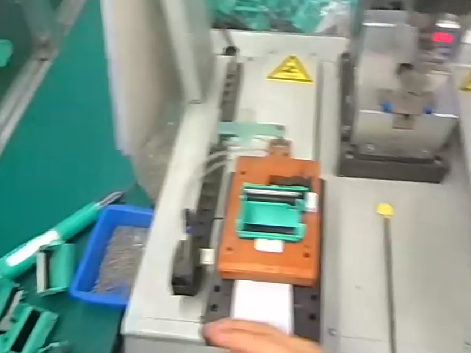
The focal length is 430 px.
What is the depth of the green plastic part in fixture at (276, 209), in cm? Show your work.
Endpoints: (238, 212), (305, 212)
Physical size ≈ 7.1 cm
Size in pixels = 305 - 238 = 67 px
Distance from the camera = focal length * physical size / size in pixels = 430 * 7.1 / 67 = 45.6 cm
